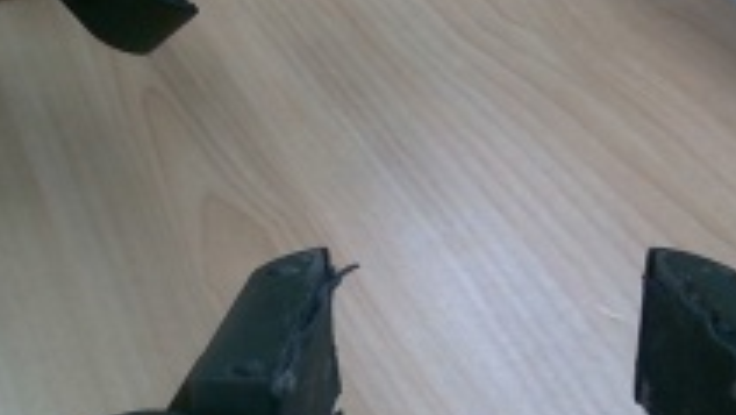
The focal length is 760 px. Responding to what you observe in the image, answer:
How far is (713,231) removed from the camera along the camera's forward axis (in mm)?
219

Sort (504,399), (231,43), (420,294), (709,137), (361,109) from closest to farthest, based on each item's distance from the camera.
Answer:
(504,399) → (420,294) → (709,137) → (361,109) → (231,43)

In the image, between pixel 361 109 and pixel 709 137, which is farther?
pixel 361 109

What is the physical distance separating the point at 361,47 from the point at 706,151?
0.420 feet

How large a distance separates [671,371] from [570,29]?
212 millimetres

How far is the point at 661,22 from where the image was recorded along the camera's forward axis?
0.276m

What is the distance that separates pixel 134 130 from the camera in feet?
0.901

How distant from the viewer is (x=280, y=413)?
0.072 m

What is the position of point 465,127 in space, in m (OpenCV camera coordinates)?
(0.033, -0.027, 0.256)

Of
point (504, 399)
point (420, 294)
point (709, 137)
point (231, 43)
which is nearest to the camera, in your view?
point (504, 399)

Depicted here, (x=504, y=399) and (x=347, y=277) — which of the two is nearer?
(x=504, y=399)

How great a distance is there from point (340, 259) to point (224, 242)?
0.123ft

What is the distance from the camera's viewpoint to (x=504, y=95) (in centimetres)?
26.3

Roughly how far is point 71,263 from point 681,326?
203mm

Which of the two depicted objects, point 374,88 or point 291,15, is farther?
point 291,15

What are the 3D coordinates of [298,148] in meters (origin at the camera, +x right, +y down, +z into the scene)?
(-0.023, -0.019, 0.260)

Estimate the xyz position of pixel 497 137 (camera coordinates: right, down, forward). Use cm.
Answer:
(4.3, -2.3, 25.1)

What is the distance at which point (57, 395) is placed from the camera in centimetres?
21.5

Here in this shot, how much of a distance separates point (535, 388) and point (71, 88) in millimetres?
202

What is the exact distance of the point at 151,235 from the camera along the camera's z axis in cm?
24.5

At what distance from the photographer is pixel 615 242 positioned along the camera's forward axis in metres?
0.221

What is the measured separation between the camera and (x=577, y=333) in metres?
0.205

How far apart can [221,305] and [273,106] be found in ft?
0.264
